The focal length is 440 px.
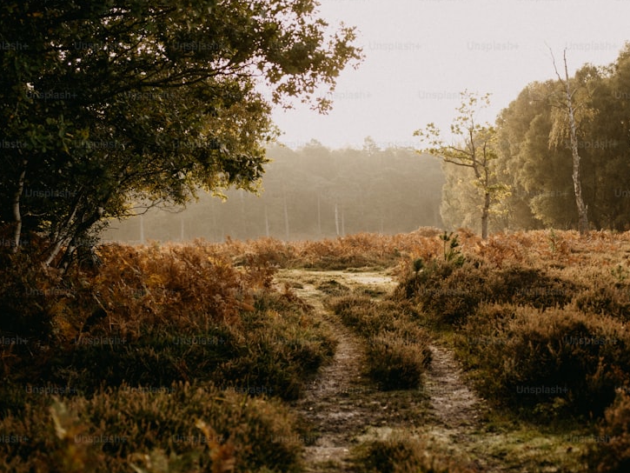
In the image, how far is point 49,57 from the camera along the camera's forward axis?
19.7 feet

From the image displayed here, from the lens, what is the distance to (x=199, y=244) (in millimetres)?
21327

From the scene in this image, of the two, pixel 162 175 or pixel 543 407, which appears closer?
pixel 543 407

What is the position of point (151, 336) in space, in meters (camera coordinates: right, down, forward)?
(-2.53, 1.55, 7.14)

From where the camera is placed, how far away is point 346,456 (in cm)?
494

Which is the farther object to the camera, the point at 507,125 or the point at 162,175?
the point at 507,125

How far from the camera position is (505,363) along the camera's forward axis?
6.44 metres

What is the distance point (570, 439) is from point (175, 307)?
249 inches

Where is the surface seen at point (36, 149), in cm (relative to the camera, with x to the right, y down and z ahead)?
(-375, -118, 614)

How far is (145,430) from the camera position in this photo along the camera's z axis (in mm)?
4572

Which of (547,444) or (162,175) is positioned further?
(162,175)

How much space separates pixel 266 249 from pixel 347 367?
14.3m

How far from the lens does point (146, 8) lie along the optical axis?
6.22 m

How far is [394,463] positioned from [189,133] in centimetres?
567

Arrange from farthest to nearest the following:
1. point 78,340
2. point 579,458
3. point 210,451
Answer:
point 78,340 > point 579,458 > point 210,451

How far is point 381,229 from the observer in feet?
251

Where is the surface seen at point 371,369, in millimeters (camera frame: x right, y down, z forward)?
(911, 2108, 7130)

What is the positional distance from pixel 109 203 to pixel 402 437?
7796 mm

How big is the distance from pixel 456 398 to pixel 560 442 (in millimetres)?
1605

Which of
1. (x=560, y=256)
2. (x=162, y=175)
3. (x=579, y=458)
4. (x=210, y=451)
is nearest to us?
(x=210, y=451)

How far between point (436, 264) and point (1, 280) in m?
9.61

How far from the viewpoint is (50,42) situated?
6.47 m

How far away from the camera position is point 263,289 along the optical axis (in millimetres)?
11157
